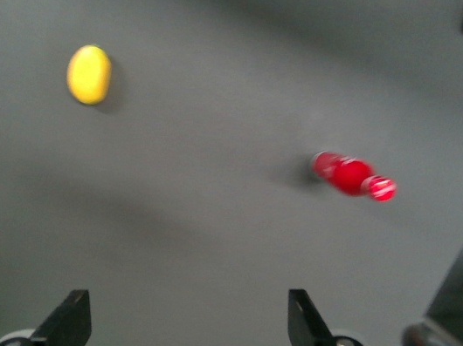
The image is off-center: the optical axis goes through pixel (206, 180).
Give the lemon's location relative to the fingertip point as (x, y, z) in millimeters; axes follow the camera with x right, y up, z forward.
(-160, 203, 324)
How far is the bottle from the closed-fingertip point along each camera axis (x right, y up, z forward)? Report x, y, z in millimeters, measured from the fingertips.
(191, 59, 265)
